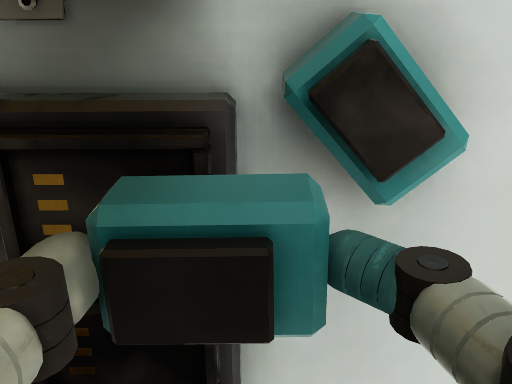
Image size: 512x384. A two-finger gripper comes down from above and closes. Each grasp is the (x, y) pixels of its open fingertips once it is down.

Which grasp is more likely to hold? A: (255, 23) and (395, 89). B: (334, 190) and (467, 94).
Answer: B

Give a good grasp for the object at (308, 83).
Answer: [[312, 159], [438, 58]]

